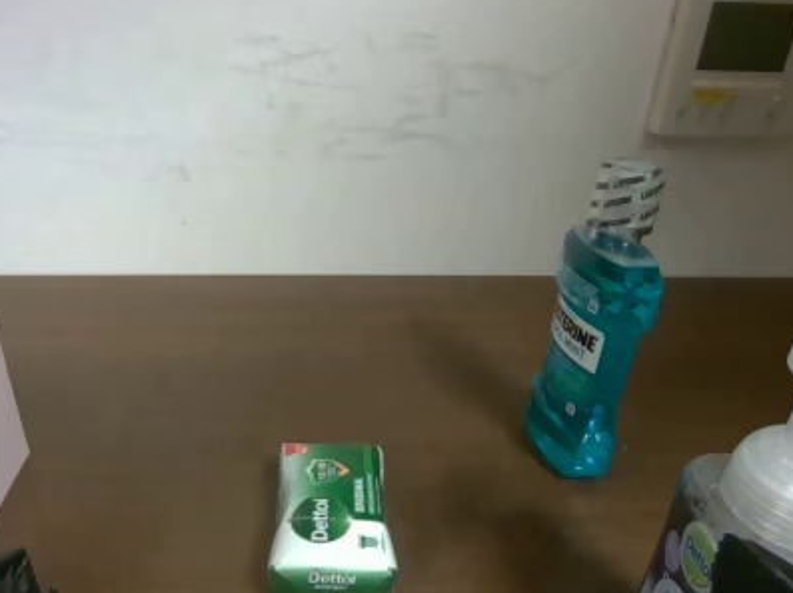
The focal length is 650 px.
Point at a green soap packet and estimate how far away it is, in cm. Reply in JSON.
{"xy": [330, 566], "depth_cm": 28.4}
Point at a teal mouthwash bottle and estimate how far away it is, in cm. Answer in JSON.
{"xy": [610, 276], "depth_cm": 32.8}
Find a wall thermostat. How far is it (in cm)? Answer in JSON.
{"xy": [758, 78], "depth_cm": 56.9}
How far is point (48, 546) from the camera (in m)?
0.319
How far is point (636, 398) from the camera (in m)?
0.462
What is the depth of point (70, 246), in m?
0.598
